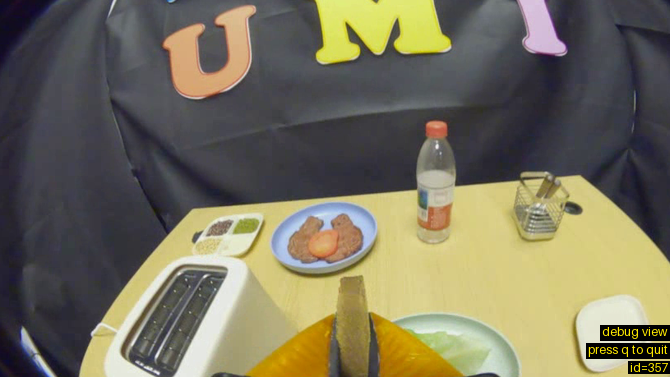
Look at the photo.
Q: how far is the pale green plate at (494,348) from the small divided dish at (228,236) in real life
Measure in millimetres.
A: About 566 mm apart.
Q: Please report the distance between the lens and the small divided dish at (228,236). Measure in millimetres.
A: Its depth is about 566 mm.
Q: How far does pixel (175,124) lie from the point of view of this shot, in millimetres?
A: About 714 mm.
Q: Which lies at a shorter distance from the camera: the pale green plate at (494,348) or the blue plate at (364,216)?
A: That's the pale green plate.
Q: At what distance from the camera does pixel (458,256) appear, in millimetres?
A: Looks like 406 mm.
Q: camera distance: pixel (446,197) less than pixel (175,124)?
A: yes
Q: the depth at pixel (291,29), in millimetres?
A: Roughly 599 mm.
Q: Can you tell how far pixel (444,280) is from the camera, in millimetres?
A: Maybe 359 mm.
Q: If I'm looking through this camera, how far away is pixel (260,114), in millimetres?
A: About 710 mm.
